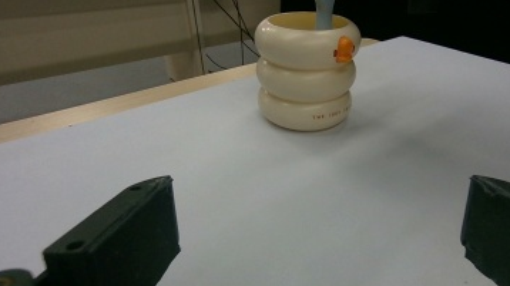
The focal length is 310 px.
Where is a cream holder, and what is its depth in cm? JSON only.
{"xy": [308, 70], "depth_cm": 28.2}
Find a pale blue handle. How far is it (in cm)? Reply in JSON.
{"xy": [322, 10], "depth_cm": 28.3}
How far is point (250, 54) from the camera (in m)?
1.90
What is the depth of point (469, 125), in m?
0.35
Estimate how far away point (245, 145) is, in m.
0.30
